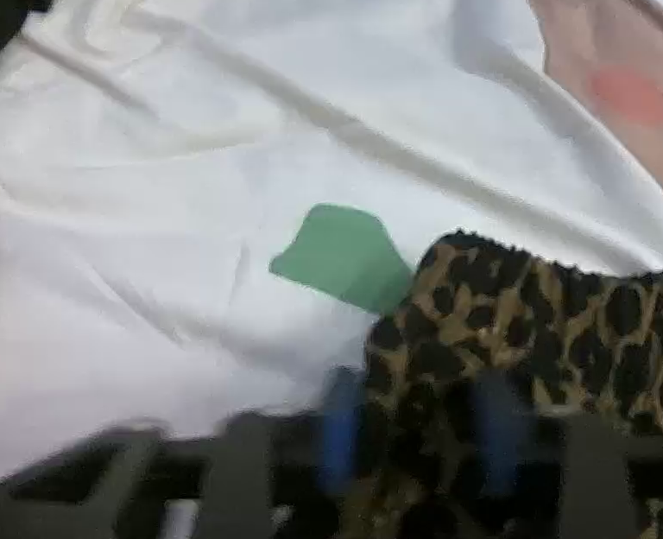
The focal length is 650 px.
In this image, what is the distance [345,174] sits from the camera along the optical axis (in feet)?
0.807

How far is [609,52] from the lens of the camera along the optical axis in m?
0.286

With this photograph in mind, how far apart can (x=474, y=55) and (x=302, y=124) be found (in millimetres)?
89

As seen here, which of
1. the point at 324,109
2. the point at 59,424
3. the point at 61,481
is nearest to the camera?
the point at 61,481

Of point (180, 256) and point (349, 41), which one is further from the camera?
point (349, 41)

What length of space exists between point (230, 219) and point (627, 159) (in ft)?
0.545

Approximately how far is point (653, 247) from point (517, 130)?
7.5cm

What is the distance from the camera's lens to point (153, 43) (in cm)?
26.2

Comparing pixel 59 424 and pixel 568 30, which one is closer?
pixel 59 424

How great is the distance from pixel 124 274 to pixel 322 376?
7.8 cm

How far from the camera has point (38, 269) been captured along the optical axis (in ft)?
0.708

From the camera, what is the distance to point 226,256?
22.9 cm

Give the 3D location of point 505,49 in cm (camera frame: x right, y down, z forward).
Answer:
(7.9, -10.2, 27.9)

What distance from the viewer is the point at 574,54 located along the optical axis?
0.283 meters

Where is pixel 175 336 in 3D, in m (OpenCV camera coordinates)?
(-0.053, 0.023, 0.215)

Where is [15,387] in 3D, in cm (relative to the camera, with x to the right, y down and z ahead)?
(-10.7, 4.0, 19.7)

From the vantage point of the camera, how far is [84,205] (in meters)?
0.229

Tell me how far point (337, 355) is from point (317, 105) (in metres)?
0.102

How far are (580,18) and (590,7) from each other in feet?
0.045

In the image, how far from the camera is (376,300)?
0.737ft

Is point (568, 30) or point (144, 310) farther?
point (568, 30)

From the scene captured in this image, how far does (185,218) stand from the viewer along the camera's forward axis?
23.3cm

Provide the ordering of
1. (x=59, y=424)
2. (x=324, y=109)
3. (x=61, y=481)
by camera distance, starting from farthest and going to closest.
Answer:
(x=324, y=109) > (x=59, y=424) > (x=61, y=481)
